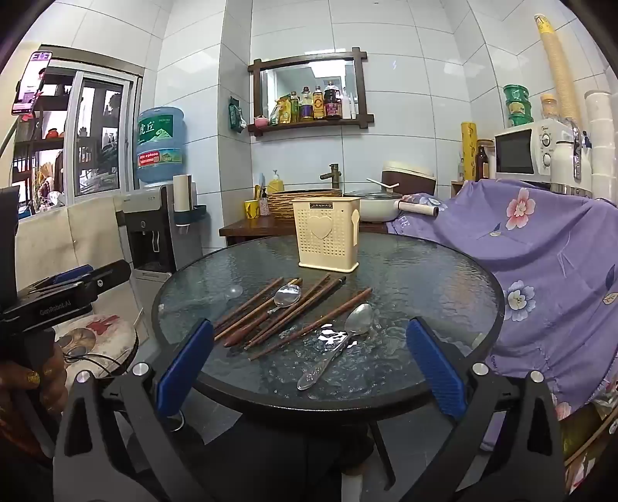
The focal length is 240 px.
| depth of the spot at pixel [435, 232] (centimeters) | 85.8 |
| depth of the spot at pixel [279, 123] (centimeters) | 128.2 |
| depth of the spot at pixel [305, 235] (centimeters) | 53.4 |
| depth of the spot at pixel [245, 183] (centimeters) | 140.7 |
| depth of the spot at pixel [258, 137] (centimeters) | 141.5 |
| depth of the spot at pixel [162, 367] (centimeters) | 6.7 |
